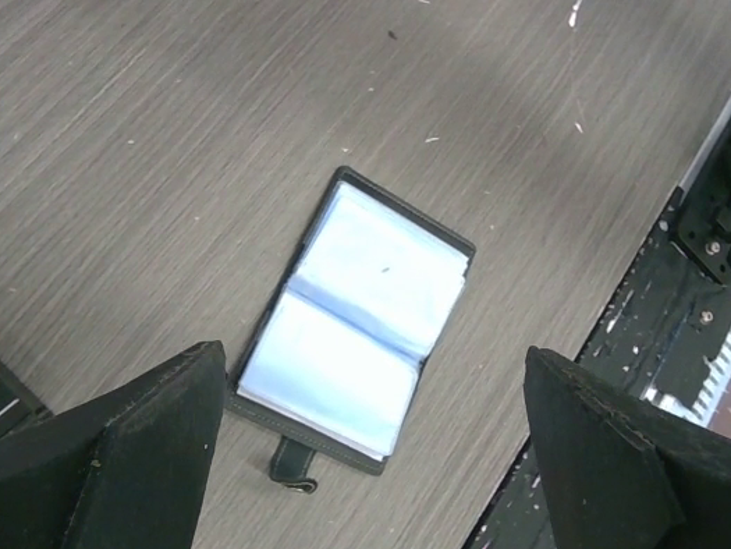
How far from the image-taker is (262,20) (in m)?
0.364

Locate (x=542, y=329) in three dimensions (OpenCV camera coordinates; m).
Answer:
(0.123, 0.038, 0.413)

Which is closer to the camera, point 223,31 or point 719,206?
point 223,31

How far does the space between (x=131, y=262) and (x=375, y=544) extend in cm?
21.4

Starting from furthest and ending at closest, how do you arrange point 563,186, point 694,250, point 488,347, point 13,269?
point 694,250 → point 563,186 → point 488,347 → point 13,269

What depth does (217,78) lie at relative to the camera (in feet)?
1.151

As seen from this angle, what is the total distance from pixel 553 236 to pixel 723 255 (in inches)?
6.34

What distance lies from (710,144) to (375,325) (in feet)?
1.123

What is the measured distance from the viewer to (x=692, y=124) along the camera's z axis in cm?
48.8

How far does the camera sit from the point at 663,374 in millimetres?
445

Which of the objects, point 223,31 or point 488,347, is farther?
point 488,347

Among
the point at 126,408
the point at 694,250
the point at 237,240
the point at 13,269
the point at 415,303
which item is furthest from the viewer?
the point at 694,250

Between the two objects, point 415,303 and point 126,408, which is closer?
point 126,408

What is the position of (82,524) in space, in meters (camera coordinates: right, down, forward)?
(-0.037, 0.033, 0.079)

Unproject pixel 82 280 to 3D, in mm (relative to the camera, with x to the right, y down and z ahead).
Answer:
(-146, 3, 314)

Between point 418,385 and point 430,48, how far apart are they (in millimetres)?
223

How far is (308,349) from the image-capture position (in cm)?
34.1

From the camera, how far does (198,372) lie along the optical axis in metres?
0.129

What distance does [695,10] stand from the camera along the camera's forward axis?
0.503 m

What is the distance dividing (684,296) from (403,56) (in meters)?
0.283

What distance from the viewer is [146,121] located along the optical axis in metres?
0.334

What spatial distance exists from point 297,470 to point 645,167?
345mm

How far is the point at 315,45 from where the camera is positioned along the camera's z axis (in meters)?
0.375
